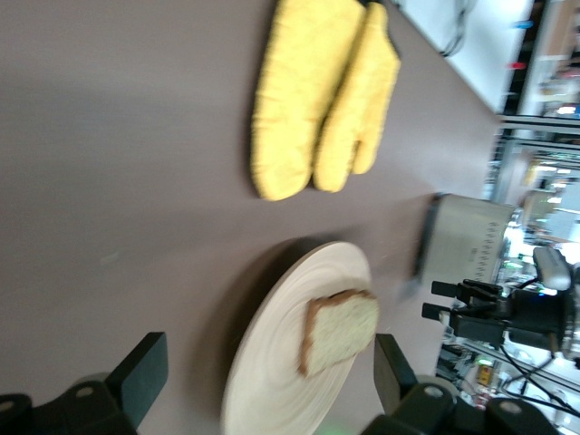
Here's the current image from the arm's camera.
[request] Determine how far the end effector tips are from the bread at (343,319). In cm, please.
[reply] Distance is 37.0 centimetres.
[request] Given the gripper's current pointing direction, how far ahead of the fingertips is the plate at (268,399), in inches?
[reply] Approximately 10.4 inches.
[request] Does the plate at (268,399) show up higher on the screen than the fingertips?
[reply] No.
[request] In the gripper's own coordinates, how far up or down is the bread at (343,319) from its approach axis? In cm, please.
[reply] The gripper should go 11.2 centimetres down.
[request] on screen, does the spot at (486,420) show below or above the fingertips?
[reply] The spot at (486,420) appears below the fingertips in the 2D image.
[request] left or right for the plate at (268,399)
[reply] Easy: left.
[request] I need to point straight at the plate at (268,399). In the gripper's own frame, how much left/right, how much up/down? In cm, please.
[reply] It's 2.1 centimetres left and 18.7 centimetres down.
